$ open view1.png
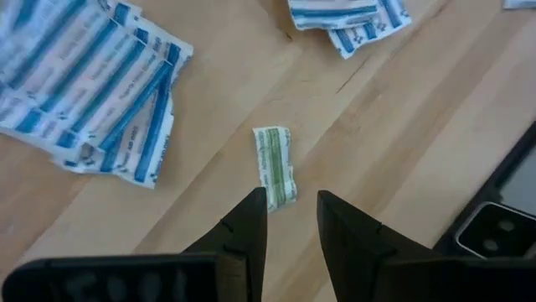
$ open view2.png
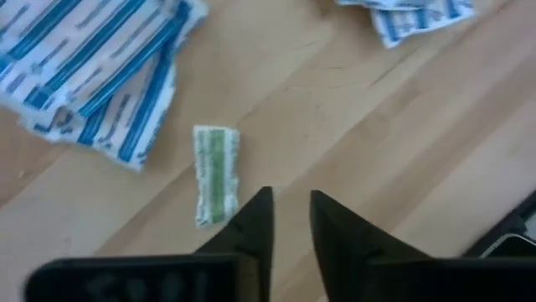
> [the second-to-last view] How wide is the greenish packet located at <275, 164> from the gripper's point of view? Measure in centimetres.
2.2 centimetres
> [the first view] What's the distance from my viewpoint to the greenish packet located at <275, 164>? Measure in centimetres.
17.4 centimetres
